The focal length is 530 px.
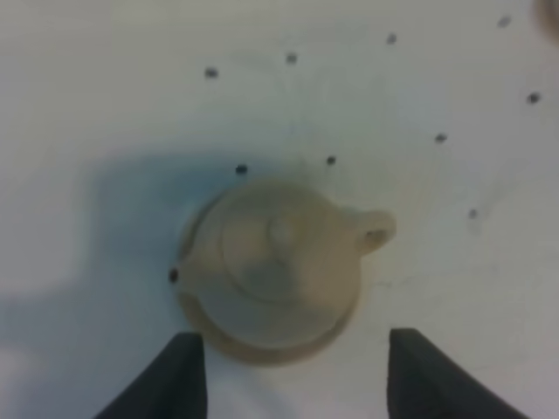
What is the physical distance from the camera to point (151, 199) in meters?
0.326

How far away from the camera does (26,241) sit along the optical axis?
1.009 feet

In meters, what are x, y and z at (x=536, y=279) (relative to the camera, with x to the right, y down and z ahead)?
(0.162, 0.045, 0.336)

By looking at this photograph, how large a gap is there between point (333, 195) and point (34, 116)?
0.637 ft

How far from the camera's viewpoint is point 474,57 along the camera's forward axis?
1.293 feet

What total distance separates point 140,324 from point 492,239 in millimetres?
223

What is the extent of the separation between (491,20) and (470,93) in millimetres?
72

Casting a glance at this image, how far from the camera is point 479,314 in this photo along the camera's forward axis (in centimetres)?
32.3

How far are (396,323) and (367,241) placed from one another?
0.052 m

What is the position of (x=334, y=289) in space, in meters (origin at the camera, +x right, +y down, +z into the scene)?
(0.030, 0.044, 0.284)

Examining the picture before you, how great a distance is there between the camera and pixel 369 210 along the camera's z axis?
13.37 inches

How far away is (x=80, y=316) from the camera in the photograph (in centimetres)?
29.7

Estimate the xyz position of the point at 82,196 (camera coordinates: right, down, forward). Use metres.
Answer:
(-0.118, -0.006, 0.321)

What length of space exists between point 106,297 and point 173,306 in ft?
0.124

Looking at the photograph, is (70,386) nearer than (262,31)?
Yes

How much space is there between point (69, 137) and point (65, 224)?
0.058m

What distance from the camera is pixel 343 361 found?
0.304m

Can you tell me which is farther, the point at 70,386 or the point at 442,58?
the point at 442,58

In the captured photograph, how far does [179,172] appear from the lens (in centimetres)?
33.5

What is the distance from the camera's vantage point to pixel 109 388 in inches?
11.25
